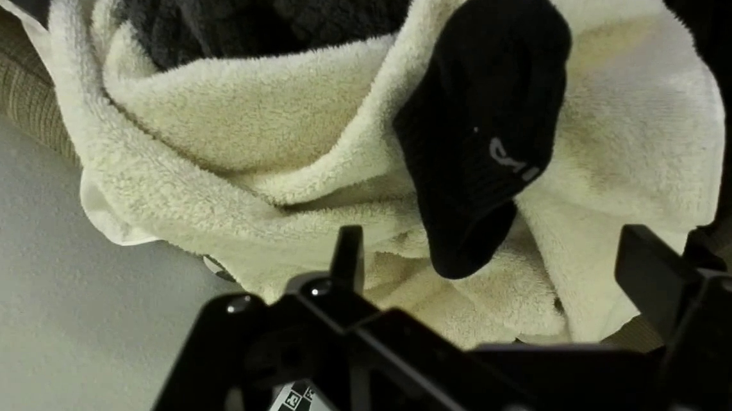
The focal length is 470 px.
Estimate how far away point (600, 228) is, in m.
0.286
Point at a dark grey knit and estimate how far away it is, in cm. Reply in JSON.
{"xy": [207, 9], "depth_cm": 23.9}
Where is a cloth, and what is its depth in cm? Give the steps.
Pixel: (238, 150)
Edge pixels: (85, 172), (722, 142)
Size in pixels = sqrt((722 - 85)^2 + (172 - 142)^2) = 638 px
Actual size ≈ 32.8 cm
Distance = focal length * actual size / size in pixels = 470 * 32.8 / 638 = 24.2 cm
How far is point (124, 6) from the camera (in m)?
0.253
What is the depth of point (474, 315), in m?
0.360
